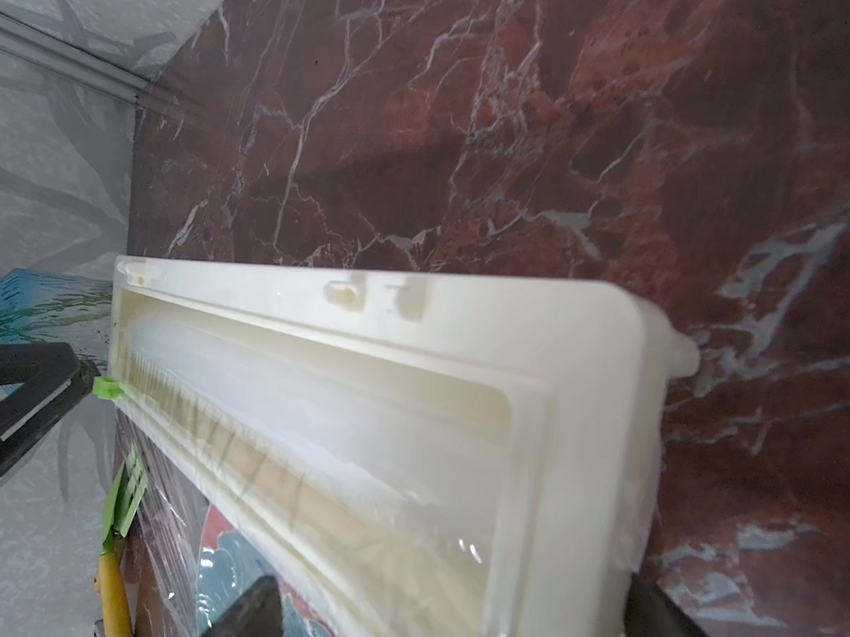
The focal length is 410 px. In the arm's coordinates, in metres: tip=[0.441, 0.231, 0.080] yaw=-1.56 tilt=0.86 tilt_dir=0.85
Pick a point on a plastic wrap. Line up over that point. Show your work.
Plastic wrap: pixel (172, 549)
Spot straight below the gripper: (579, 521)
Offset right in the picture ≈ -0.422 m
Offset up in the picture ≈ -0.106 m
Picture right, in the arm's axes = (cos(yaw), sin(yaw)) = (cos(-1.56), sin(-1.56)) = (0.011, -1.000)
Picture up, in the arm's axes = (-sin(yaw), cos(yaw)) = (1.000, 0.011)
Move = offset right · picture right + offset up · picture up = -0.422 · (0.011, -1.000) + (-0.106) · (1.000, 0.011) = (-0.111, 0.421) m
Goal = tip + move = (0.441, 0.231) + (-0.111, 0.421) = (0.330, 0.652) m
Distance to move = √((-0.111)² + 0.421²) = 0.435 m
Lined up already (within 0.02 m)? 0.435 ≥ 0.02, so no
